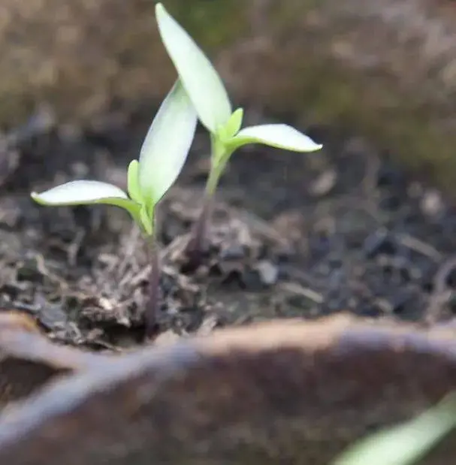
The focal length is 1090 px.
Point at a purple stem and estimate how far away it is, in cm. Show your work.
Location: (153, 289)
Endpoints: (151, 336), (154, 235)
Span in the image = √((154 − 151)² + (336 − 235)²) = 101 px
Physical span ≈ 1.7 cm
Depth = focal length × physical span / span in the image = 1090 × 1.7 / 101 = 18.3 cm
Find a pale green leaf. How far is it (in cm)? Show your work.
Location: (166, 144)
Endpoints: (148, 204), (179, 81)
Span in the image = √((179 − 148)² + (204 − 81)²) = 127 px
Physical span ≈ 2.1 cm
Depth = focal length × physical span / span in the image = 1090 × 2.1 / 127 = 18.0 cm
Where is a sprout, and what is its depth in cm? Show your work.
Location: (141, 179)
Endpoints: (148, 330), (184, 89)
Span in the image = √((184 − 148)² + (330 − 89)²) = 244 px
Physical span ≈ 3.9 cm
Depth = focal length × physical span / span in the image = 1090 × 3.9 / 244 = 17.4 cm
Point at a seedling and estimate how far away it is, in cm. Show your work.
Location: (216, 116)
Endpoints: (160, 3), (203, 251)
Span in the image = √((203 − 160)² + (251 − 3)²) = 252 px
Physical span ≈ 4.2 cm
Depth = focal length × physical span / span in the image = 1090 × 4.2 / 252 = 18.2 cm
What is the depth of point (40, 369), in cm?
16.5
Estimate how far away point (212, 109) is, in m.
0.18
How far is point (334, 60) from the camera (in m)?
0.23
